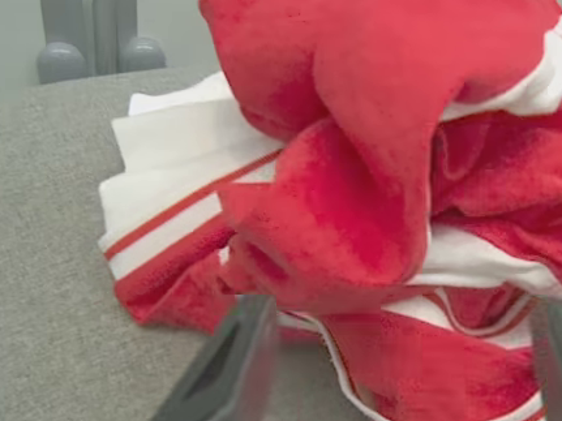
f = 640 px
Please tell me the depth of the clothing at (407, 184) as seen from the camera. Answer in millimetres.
around 128 millimetres
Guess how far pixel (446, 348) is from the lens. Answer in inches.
around 6.4 inches
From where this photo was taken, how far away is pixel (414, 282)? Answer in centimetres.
around 15.1 centimetres
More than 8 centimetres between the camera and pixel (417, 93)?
yes
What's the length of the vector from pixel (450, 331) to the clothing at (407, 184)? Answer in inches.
around 2.0 inches
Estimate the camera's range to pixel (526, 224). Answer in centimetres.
around 15.0 centimetres
